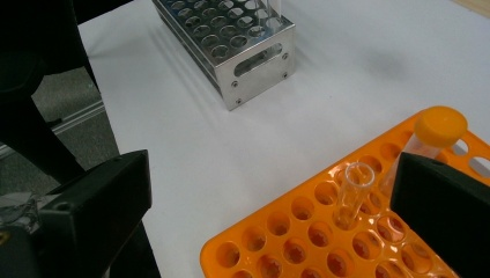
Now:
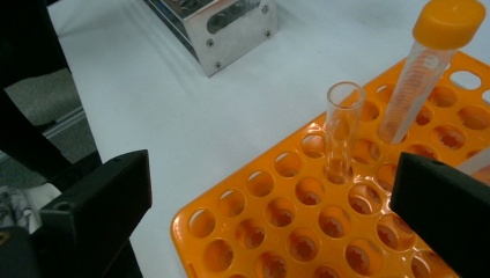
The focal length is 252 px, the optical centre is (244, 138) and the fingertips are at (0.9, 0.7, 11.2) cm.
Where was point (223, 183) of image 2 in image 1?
[246, 220]
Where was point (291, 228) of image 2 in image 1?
[304, 266]
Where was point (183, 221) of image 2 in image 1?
[211, 252]
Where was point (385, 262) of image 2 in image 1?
out of view
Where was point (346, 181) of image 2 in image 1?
[351, 228]
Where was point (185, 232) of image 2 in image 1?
[213, 261]
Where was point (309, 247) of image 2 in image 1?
out of view
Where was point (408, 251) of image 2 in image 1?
out of view
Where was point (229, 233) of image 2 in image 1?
[251, 266]
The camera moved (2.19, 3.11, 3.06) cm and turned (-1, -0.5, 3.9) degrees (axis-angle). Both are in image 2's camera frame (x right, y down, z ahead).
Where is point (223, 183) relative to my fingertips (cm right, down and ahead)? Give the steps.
In image 1: (246, 220)
Lens distortion: small
Corrected for the turn = (246, 220) rotated by (1, 0.5, -3.9) degrees = (254, 215)
Disparity in y = 215 − 183 = 32 px
Pixels from centre = 215 − 138 = 77 px
Depth = (focal length × move down − pixels from centre × move ahead) / disparity = (252 × 3.11 − 77 × 3.06) / 32 = (783.72 − 235.62) / 32 = 548.1 / 32 = 17.1 cm
Right of the camera = (x − centre x) × depth / focal length = (223 − 244) × 17.1 / 252 = -1.4 cm
Down from the camera = (y − centre y) × depth / focal length = (183 − 138) × 17.1 / 252 = 3.1 cm
From the fingertips = (right, down, depth) − fingertips = (-1.4, 3.1, 17.1) − (0.9, 0.7, 11.2) = (-2.3, 2.4, 5.9) cm
Between the fingers? no
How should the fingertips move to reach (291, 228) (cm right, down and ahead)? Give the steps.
In image 1: (304, 266)
Lens distortion: small
Corrected for the turn = (304, 266) rotated by (1, 0.5, -3.9) degrees = (314, 256)
Disparity in y = 256 − 228 = 28 px
Pixels from centre = 256 − 138 = 118 px
Depth = (focal length × move down − pixels from centre × move ahead) / disparity = (252 × 3.11 − 118 × 3.06) / 28 = (783.72 − 361.08) / 28 = 422.64 / 28 = 15.1 cm
Right of the camera = (x − centre x) × depth / focal length = (291 − 244) × 15.1 / 252 = 2.8 cm
Down from the camera = (y − centre y) × depth / focal length = (228 − 138) × 15.1 / 252 = 5.4 cm
From the fingertips = (right, down, depth) − fingertips = (2.8, 5.4, 15.1) − (0.9, 0.7, 11.2) = (1.9, 4.7, 3.9) cm
Between the fingers? no
